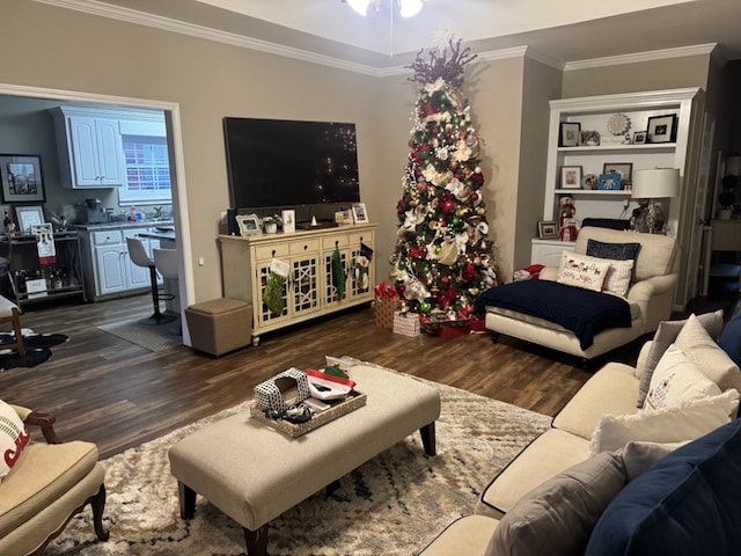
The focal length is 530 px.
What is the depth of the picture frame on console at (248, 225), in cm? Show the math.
Endpoints: (237, 224), (261, 224)
Physical span: about 21.9 cm
Apparent span = 261 - 237 = 24 px
Distance = focal length * physical span / apparent span = 530 * 21.9 / 24 = 483.6 cm
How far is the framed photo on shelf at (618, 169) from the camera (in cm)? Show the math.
Endpoints: (602, 172), (632, 172)
Physical span: about 32.5 cm
Apparent span = 632 - 602 = 30 px
Distance = focal length * physical span / apparent span = 530 * 32.5 / 30 = 574.2 cm
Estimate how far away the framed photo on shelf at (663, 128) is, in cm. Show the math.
Endpoints: (646, 128), (676, 128)
Physical span: about 30.4 cm
Apparent span = 676 - 646 = 30 px
Distance = focal length * physical span / apparent span = 530 * 30.4 / 30 = 537.1 cm
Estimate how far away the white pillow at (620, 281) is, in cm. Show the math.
Endpoints: (628, 259), (617, 296)
Physical span: about 31.8 cm
Apparent span = sqrt((628 - 617)^2 + (296 - 259)^2) = 39 px
Distance = focal length * physical span / apparent span = 530 * 31.8 / 39 = 432.2 cm
